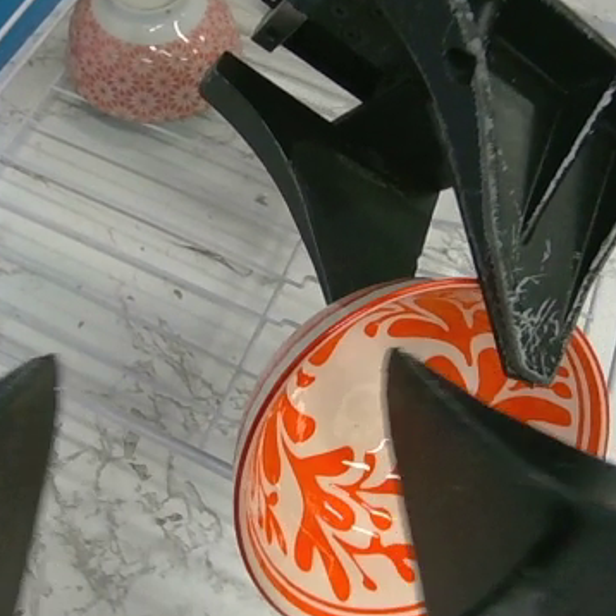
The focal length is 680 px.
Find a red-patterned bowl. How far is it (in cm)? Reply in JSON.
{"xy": [143, 43], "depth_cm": 39.2}
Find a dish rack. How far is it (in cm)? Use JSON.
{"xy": [30, 224], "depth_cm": 41.8}
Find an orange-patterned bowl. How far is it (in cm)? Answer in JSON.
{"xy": [319, 515], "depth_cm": 19.7}
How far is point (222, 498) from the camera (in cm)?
35.7
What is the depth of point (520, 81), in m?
0.174
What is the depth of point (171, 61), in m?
0.396
